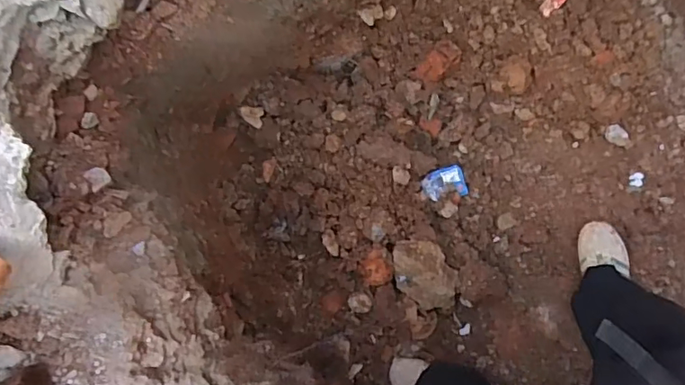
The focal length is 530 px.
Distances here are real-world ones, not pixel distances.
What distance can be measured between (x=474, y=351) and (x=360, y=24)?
815 mm

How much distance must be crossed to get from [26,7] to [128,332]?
1.460 feet

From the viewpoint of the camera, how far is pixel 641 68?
1.165 metres

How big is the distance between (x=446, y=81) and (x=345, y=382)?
723 mm

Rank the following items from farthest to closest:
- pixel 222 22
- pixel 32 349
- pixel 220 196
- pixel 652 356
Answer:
pixel 220 196 > pixel 222 22 > pixel 32 349 > pixel 652 356

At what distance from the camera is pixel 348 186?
1.182m

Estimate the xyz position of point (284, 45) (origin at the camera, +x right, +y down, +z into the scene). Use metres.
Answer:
(-0.119, -0.302, 1.092)

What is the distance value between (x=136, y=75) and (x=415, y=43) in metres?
0.650

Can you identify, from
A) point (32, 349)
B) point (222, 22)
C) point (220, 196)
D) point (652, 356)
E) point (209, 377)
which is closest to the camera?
point (652, 356)

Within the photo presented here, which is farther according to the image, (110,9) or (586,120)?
(586,120)

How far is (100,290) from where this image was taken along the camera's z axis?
708mm

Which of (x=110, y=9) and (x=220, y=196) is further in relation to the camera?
(x=220, y=196)

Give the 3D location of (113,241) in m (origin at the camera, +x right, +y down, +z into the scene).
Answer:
(-0.328, 0.070, 0.763)

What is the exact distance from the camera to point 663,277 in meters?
1.147

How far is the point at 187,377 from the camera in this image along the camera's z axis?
771mm

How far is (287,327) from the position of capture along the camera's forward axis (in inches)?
44.59

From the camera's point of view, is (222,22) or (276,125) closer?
(222,22)

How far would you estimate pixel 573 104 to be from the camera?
1.198m

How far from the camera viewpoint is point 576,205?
3.989 feet

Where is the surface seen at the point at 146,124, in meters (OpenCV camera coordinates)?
(-0.345, -0.120, 0.939)

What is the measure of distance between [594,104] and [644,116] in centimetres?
10.9

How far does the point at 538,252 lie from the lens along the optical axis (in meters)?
1.240

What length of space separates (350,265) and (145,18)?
65.1 cm
